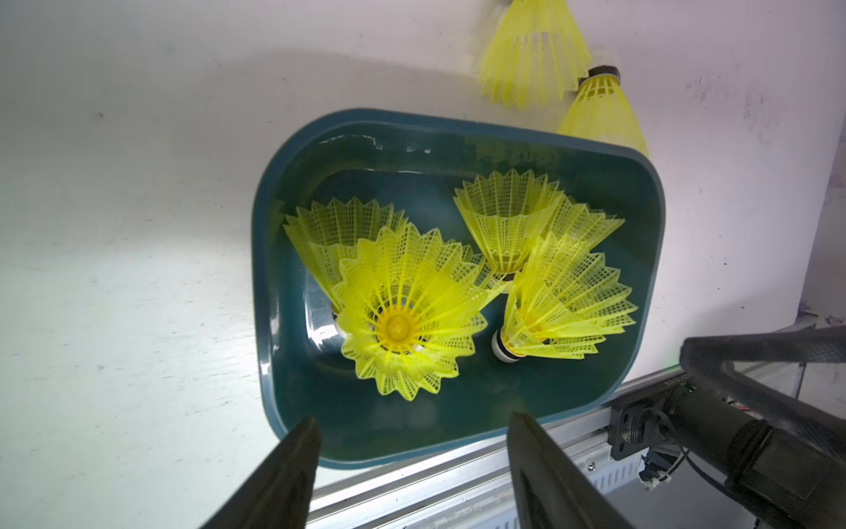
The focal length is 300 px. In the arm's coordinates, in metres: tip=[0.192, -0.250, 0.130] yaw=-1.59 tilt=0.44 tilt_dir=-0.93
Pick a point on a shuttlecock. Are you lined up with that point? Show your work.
Shuttlecock: pixel (412, 298)
Going straight down, the gripper lands at: (383, 356)
Offset right in the picture: about 0.020 m
Offset up in the picture: about 0.019 m
Picture right, in the arm's axes = (cos(yaw), sin(yaw)) = (cos(-1.59), sin(-1.59)) = (-0.019, -1.000)
Picture up, in the arm's axes = (-sin(yaw), cos(yaw)) = (1.000, -0.019)
Move = offset right * picture right + offset up * picture up = 0.020 * (-0.019, -1.000) + 0.019 * (1.000, -0.019) = (0.019, -0.020) m
Target = tip + move = (0.192, -0.250) + (0.019, -0.020) = (0.211, -0.270) m
Length of the move = sqrt(0.019^2 + (-0.020)^2) = 0.028 m
Lined up (within 0.02 m)? 0.028 >= 0.02, so no
